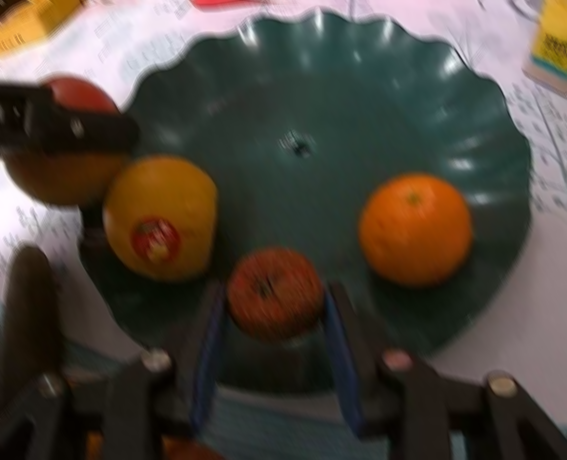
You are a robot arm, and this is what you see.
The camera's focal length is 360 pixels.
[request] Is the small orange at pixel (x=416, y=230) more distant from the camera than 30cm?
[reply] No
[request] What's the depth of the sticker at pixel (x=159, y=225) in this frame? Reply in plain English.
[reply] Depth: 13.2cm.
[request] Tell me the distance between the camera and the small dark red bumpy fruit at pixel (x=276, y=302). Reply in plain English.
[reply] That's 10.4cm.
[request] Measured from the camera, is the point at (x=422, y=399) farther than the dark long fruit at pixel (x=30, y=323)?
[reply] No
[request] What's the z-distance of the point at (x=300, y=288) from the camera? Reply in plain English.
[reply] That's 10.7cm.
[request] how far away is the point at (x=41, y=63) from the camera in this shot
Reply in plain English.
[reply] Approximately 34.6cm.
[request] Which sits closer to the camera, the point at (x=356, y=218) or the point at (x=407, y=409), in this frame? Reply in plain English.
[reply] The closer one is the point at (x=407, y=409).
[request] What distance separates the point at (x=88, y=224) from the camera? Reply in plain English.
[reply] Looks like 16.7cm.
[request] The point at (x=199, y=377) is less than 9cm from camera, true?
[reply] Yes
